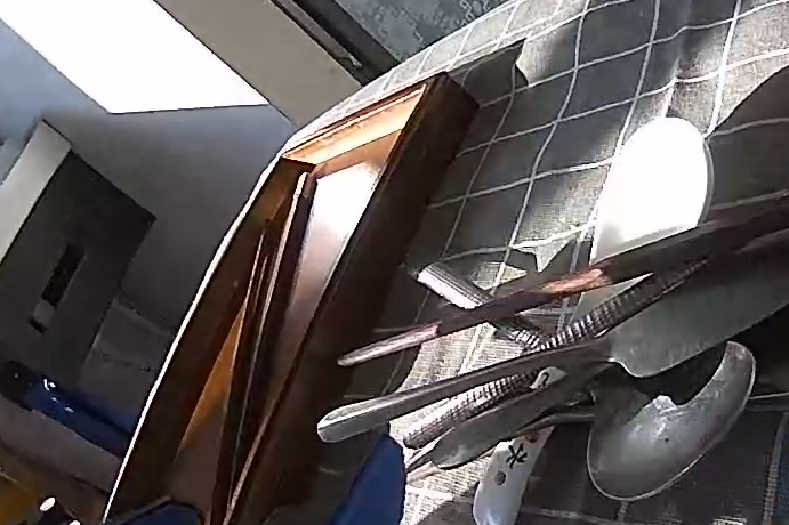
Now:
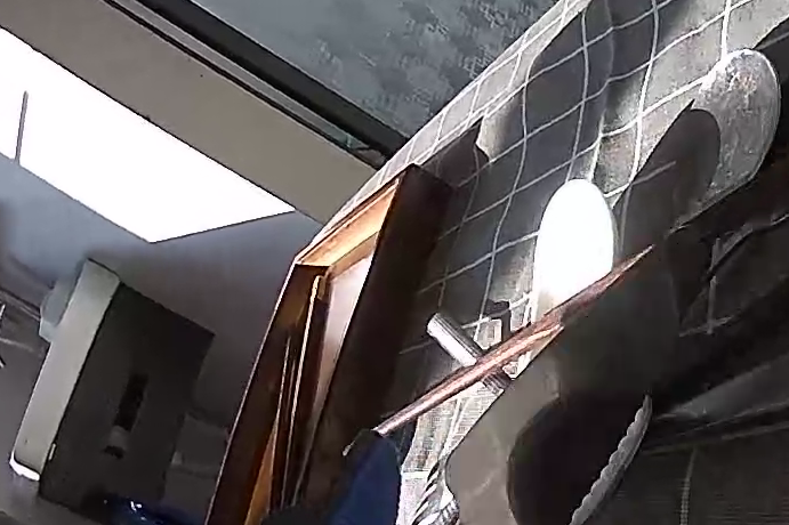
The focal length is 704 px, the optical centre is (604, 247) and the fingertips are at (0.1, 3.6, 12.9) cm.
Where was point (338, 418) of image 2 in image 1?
[332, 327]
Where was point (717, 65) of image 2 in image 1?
out of view
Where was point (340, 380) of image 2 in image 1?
[340, 283]
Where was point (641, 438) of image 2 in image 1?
[737, 394]
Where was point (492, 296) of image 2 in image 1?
[528, 223]
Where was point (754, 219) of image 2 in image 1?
out of view
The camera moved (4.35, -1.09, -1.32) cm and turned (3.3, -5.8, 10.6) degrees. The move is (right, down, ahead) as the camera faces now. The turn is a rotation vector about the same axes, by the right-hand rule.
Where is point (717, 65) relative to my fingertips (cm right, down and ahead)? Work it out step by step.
In image 1: out of view, so can't triangulate
Depth ≈ 22.4 cm
Right of the camera ≈ 3.7 cm
Down from the camera ≈ -6.0 cm
From the fingertips = (right, down, depth) − fingertips = (3.7, -6.0, 22.4) − (0.1, 3.6, 12.9) = (3.6, -9.6, 9.5) cm
Between the fingers? no
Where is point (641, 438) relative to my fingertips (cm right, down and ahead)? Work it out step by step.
In image 1: (737, 394)
Lens distortion: small
Corrected for the turn = (737, 394) rotated by (-3.3, 5.8, -10.6) degrees = (844, 406)
Disparity in x = 844 − 641 = 203 px
Pixels from centre = 844 − 604 = 240 px
Depth = (focal length × move right − pixels from centre × move ahead) ÷ disparity = (704 × 4.35 − 240 × (-1.32)) ÷ 203 = (3062.4 − (-316.8)) ÷ 203 = 3379.2 ÷ 203 = 16.6 cm
Right of the camera ≈ 0.9 cm
Down from the camera ≈ 4.7 cm
From the fingertips = (right, down, depth) − fingertips = (0.9, 4.7, 16.6) − (0.1, 3.6, 12.9) = (0.8, 1.1, 3.7) cm
Between the fingers? no
